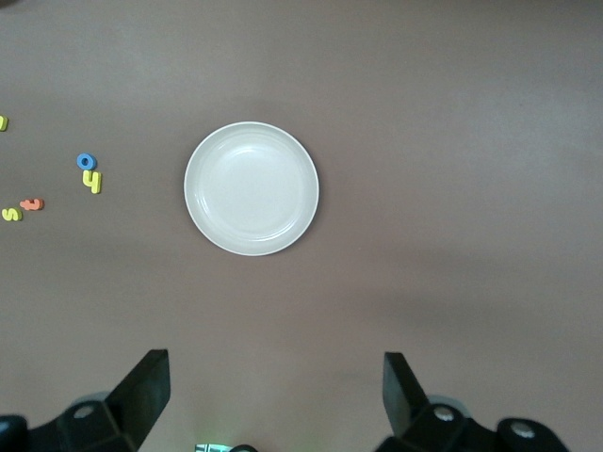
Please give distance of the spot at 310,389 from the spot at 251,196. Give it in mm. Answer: About 356 mm.
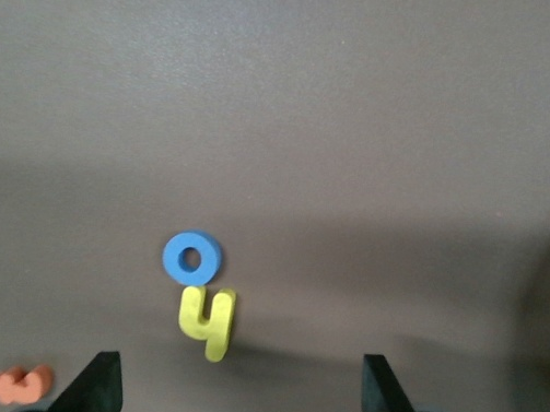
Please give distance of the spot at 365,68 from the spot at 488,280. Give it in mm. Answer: About 105 mm.
